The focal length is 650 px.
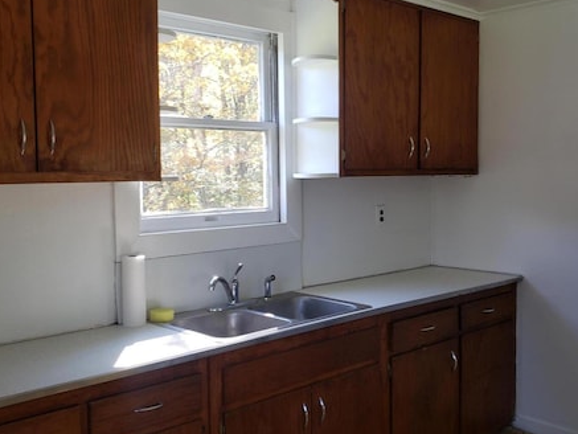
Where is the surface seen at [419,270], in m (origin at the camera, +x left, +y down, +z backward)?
(-0.76, 0.31, -3.70)

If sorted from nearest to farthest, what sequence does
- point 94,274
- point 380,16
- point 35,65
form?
point 35,65 → point 94,274 → point 380,16

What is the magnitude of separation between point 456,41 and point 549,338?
1.65m

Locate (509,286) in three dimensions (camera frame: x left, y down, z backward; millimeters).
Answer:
(-1181, 372, -3389)

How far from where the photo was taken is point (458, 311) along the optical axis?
10.1 ft

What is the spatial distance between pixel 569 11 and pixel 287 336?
221cm

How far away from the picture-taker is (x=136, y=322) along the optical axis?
2.47 meters

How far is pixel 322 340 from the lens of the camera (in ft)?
8.15

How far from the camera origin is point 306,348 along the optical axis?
95.7 inches

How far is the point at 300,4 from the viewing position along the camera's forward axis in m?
3.04

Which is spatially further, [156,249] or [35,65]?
[156,249]

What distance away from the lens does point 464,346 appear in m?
3.13

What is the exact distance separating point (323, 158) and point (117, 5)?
3.94 ft

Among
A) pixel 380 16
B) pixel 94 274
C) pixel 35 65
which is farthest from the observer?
pixel 380 16

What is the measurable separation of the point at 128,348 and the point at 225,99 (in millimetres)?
1252

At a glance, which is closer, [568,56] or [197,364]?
[197,364]

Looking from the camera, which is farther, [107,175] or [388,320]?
[388,320]

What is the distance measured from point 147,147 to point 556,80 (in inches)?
85.2

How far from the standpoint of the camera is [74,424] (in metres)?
1.85

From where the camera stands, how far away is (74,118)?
2.08 meters

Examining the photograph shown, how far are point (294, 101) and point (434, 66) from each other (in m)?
0.79

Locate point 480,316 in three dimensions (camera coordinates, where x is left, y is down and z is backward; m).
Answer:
(-0.97, 0.51, -3.22)

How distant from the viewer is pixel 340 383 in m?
2.57
